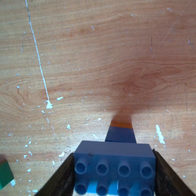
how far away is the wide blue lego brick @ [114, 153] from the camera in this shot Close to 79 millimetres.
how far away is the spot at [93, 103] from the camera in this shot Close to 168 millimetres.
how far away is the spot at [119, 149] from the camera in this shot Close to 82 millimetres.
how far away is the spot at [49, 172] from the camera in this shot Close to 195 millimetres.
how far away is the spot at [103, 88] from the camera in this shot Close to 162 millimetres.
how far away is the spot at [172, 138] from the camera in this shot Close to 144 millimetres.
